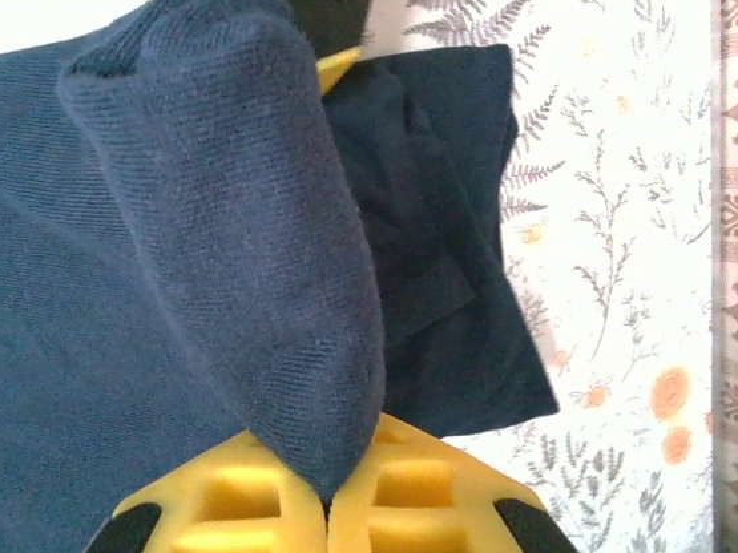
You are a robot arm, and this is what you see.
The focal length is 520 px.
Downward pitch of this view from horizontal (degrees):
62 degrees
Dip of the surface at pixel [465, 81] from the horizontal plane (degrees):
11 degrees
